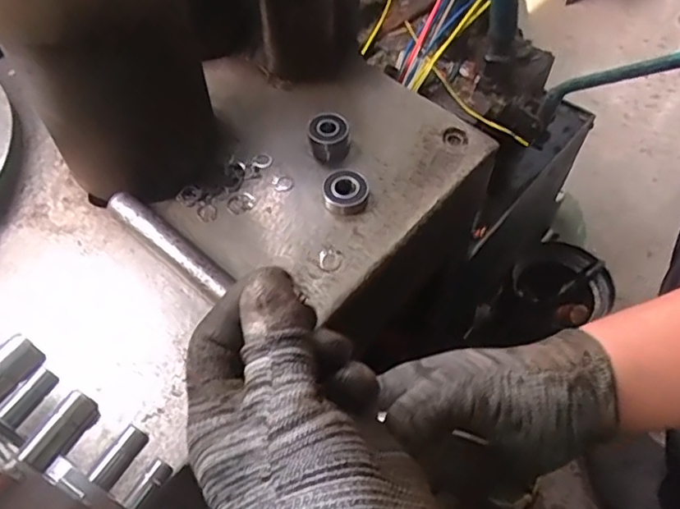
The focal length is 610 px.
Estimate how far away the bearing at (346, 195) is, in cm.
44.0
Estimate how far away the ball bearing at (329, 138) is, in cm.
46.1
